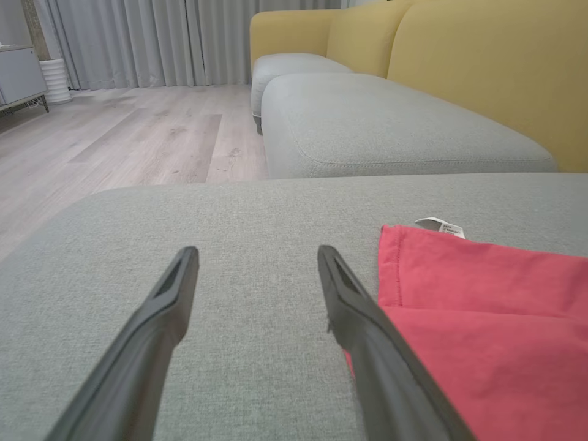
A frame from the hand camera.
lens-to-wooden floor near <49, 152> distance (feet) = 4.9
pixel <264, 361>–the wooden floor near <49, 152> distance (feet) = 6.3
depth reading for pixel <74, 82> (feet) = 9.9
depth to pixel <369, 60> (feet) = 5.6
